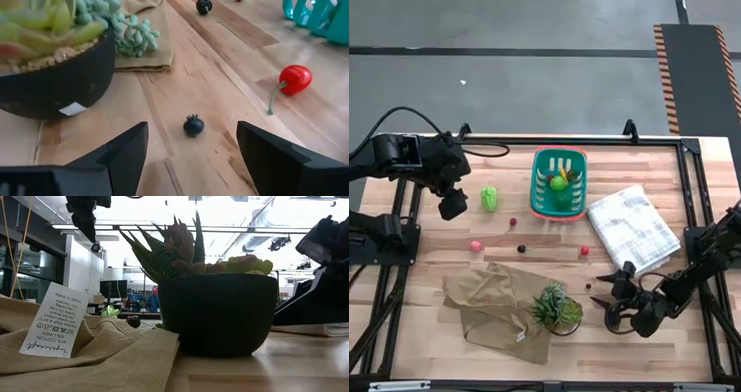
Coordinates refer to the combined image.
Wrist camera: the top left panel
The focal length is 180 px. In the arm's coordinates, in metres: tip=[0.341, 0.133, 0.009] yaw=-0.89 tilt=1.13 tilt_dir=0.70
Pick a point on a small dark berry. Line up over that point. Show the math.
Small dark berry: at (193, 125)
Spot straight below the gripper: (194, 146)
Offset right in the image: about 0.001 m
Offset up in the image: about 0.011 m
Image right, in the arm's axes = (cos(yaw), sin(yaw)) = (cos(-0.89), sin(-0.89)) = (0.629, -0.777)
Image up, in the arm's axes = (-sin(yaw), cos(yaw)) = (0.777, 0.629)
Move = offset right * image right + offset up * image up = 0.001 * (0.629, -0.777) + 0.011 * (0.777, 0.629) = (0.009, 0.006) m
Target = tip + move = (0.341, 0.133) + (0.009, 0.006) = (0.350, 0.139) m
Length of the move = sqrt(0.009^2 + 0.006^2) = 0.011 m
Already lined up (within 0.02 m)? 0.011 < 0.02, so yes
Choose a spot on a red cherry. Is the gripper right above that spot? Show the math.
Red cherry: at (294, 79)
Spot straight below the gripper: (194, 146)
Offset right in the image: about 0.087 m
Offset up in the image: about 0.052 m
Image right, in the arm's axes = (cos(yaw), sin(yaw)) = (cos(-0.89), sin(-0.89)) = (0.629, -0.777)
Image up, in the arm's axes = (-sin(yaw), cos(yaw)) = (0.777, 0.629)
Move = offset right * image right + offset up * image up = 0.087 * (0.629, -0.777) + 0.052 * (0.777, 0.629) = (0.095, -0.035) m
Target = tip + move = (0.341, 0.133) + (0.095, -0.035) = (0.436, 0.098) m
Length of the move = sqrt(0.095^2 + (-0.035)^2) = 0.101 m
Lined up (within 0.02 m)? 0.101 >= 0.02, so no
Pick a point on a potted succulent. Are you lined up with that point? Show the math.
Potted succulent: at (55, 81)
Spot straight below the gripper: (194, 146)
Offset right in the image: about -0.080 m
Offset up in the image: about 0.013 m
Image right, in the arm's axes = (cos(yaw), sin(yaw)) = (cos(-0.89), sin(-0.89)) = (0.629, -0.777)
Image up, in the arm's axes = (-sin(yaw), cos(yaw)) = (0.777, 0.629)
Move = offset right * image right + offset up * image up = -0.080 * (0.629, -0.777) + 0.013 * (0.777, 0.629) = (-0.040, 0.070) m
Target = tip + move = (0.341, 0.133) + (-0.040, 0.070) = (0.301, 0.203) m
Length of the move = sqrt((-0.040)^2 + 0.070^2) = 0.081 m
Lined up (within 0.02 m)? 0.081 >= 0.02, so no
